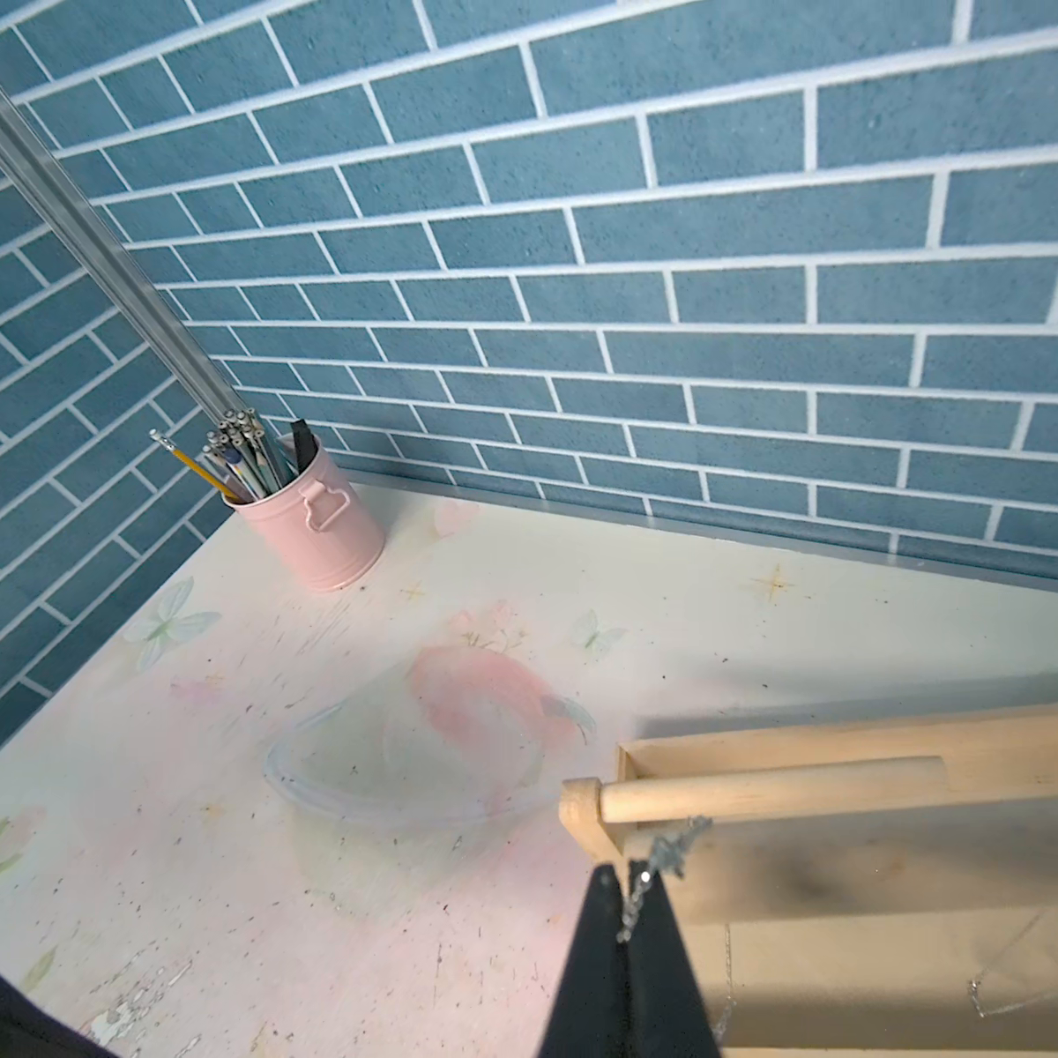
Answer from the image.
For the pink pen cup, the width is 8.6 cm.
In camera coordinates, the pink pen cup has a depth of 54.2 cm.
